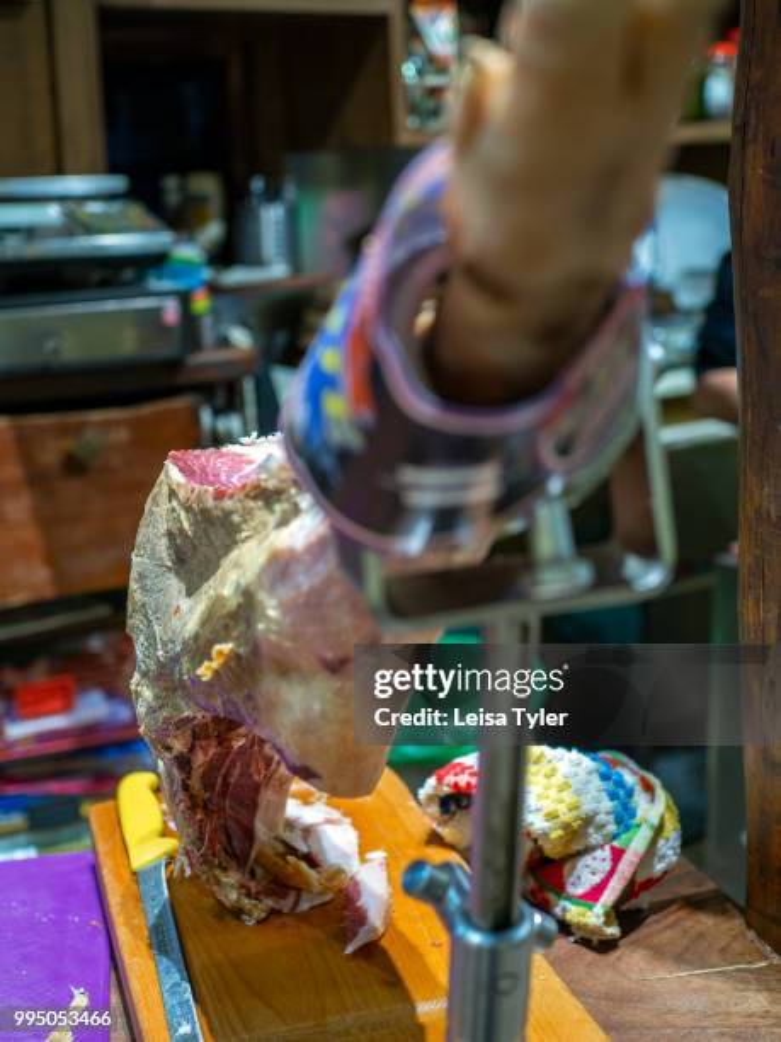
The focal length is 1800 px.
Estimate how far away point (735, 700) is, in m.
1.23
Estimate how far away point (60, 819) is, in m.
1.80
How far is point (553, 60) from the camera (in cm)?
76.9
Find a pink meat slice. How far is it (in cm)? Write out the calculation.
Pixel: (368, 903)
Edge pixels: (356, 950), (378, 850)
Size in the image = sqrt((378 - 356)**2 + (950 - 850)**2) = 102 px
Real size ~ 6.9 cm
Distance from the camera = focal length * real size / size in the image = 1800 * 6.9 / 102 = 121.8 cm
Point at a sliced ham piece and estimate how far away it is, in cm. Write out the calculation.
Pixel: (250, 685)
Edge pixels: (210, 450), (291, 910)
Size in the image = sqrt((291 - 210)**2 + (910 - 450)**2) = 467 px
Real size ~ 29.7 cm
Distance from the camera = focal length * real size / size in the image = 1800 * 29.7 / 467 = 114.5 cm
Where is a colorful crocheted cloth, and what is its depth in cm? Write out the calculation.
Pixel: (575, 831)
Edge pixels: (429, 780), (671, 865)
Size in the image = sqrt((671 - 429)**2 + (865 - 780)**2) = 256 px
Real size ~ 17.5 cm
Distance from the camera = focal length * real size / size in the image = 1800 * 17.5 / 256 = 123.0 cm
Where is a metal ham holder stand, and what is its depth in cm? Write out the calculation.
Pixel: (504, 768)
Edge pixels: (453, 1039), (647, 380)
Size in the image = sqrt((647 - 453)**2 + (1039 - 380)**2) = 687 px
Real size ~ 35.3 cm
Distance from the camera = focal length * real size / size in the image = 1800 * 35.3 / 687 = 92.5 cm
